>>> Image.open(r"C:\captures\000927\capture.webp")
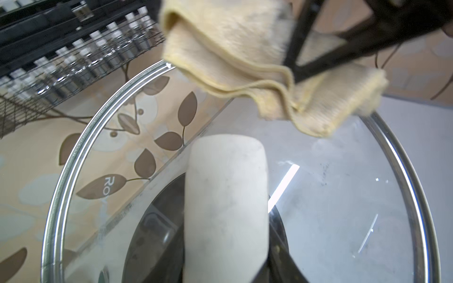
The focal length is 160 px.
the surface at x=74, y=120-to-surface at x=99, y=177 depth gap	3.2 inches
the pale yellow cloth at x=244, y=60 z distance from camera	4.3 inches
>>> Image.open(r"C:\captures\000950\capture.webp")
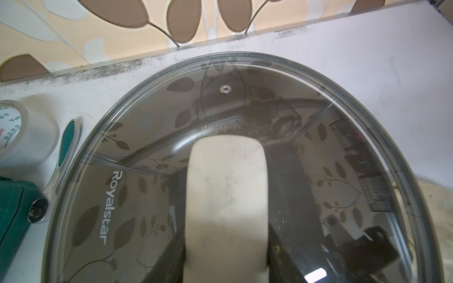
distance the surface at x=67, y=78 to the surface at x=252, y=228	16.9 inches
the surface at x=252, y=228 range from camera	3.0 inches
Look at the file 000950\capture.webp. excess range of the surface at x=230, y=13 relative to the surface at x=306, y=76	6.1 inches
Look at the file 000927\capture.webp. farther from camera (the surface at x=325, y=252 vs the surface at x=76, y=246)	the surface at x=76, y=246
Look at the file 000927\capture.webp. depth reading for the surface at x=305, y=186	14.6 inches
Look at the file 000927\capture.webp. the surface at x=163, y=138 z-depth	21.0 inches
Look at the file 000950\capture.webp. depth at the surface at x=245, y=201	3.1 inches
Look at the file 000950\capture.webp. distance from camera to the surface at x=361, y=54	13.0 inches
